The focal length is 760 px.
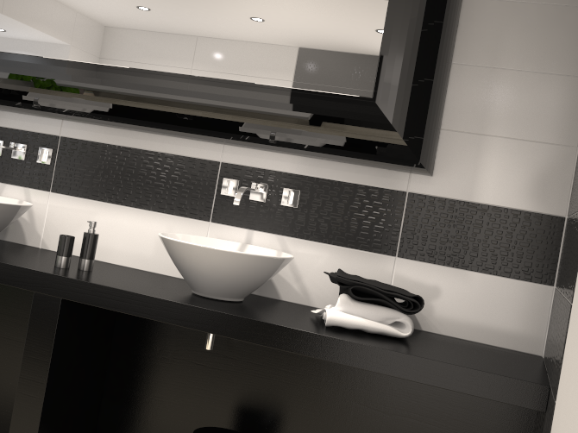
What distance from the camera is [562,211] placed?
305 centimetres

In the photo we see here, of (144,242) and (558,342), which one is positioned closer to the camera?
(558,342)

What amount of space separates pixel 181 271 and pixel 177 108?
2.43 ft

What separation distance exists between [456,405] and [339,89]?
1.31 m

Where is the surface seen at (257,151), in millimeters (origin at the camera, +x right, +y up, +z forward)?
(-142, 293, 3421)

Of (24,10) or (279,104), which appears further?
(24,10)

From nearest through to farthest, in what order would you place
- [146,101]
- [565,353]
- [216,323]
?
[565,353]
[216,323]
[146,101]

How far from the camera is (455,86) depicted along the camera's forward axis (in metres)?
3.19

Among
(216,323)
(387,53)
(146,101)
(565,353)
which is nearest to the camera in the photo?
(565,353)

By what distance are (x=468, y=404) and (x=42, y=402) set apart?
5.33ft

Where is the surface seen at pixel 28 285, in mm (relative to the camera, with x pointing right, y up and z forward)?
(-1013, -267, 2968)

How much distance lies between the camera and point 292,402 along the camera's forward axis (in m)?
3.15

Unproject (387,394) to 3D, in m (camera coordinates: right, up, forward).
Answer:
(0.39, -0.70, 3.04)

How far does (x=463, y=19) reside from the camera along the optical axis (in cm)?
318

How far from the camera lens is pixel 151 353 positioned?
10.9ft

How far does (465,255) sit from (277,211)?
828 millimetres

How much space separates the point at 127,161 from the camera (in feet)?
11.8

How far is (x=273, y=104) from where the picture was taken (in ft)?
10.3

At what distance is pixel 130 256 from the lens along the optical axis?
358 cm

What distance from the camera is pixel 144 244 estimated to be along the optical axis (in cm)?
356

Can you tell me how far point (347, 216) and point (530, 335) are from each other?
34.6 inches

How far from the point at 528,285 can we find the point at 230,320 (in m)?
1.22

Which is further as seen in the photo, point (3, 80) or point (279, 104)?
point (3, 80)
